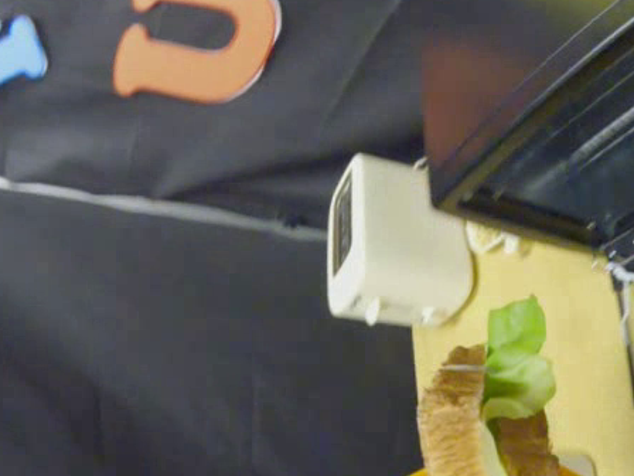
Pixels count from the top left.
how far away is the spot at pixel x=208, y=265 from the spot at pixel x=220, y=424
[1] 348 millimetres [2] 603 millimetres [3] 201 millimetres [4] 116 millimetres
[1] 348 millimetres
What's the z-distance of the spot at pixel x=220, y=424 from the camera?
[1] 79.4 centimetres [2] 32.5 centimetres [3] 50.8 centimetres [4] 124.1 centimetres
[1] 79.4 centimetres
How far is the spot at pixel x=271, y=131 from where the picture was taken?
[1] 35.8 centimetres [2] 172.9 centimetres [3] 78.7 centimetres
[3] 78.7 centimetres
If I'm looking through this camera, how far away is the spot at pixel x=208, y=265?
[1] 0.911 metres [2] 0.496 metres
[1] 0.911 metres
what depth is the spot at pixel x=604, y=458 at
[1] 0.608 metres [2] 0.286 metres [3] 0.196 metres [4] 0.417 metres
[2] 0.286 metres
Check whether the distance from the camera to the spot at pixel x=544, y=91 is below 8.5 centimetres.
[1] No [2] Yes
[1] No
